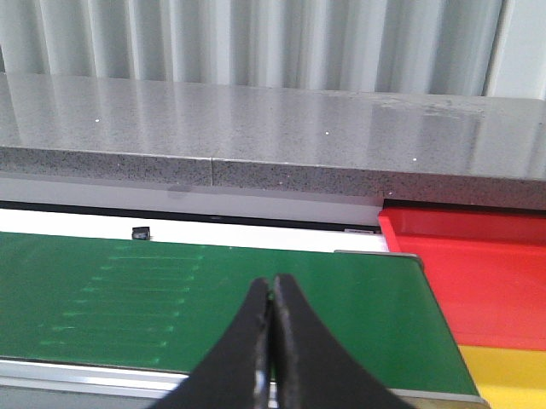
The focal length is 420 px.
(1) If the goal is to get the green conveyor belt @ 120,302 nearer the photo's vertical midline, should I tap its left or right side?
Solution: left
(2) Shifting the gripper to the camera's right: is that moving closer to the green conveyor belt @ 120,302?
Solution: no
